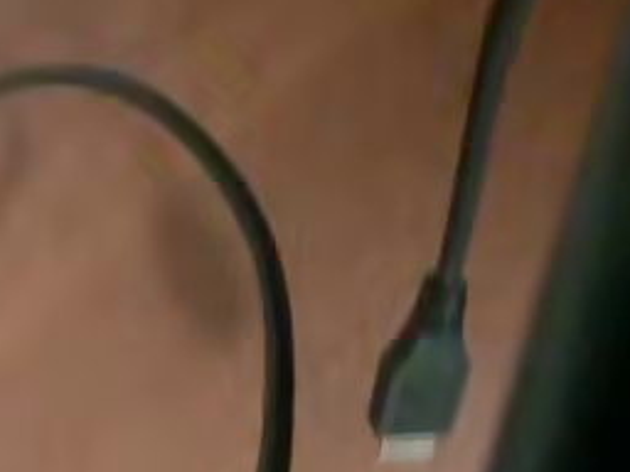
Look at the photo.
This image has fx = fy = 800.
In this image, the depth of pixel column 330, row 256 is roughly 11.8 inches.
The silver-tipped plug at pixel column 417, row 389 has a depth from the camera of 11.3 inches.
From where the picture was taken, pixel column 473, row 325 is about 11.5 inches away.
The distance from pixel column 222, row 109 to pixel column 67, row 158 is 2.5 inches.
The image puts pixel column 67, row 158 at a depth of 12.2 inches.
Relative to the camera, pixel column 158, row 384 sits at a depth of 11.3 inches.
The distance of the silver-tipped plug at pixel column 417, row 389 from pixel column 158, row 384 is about 3.7 inches.
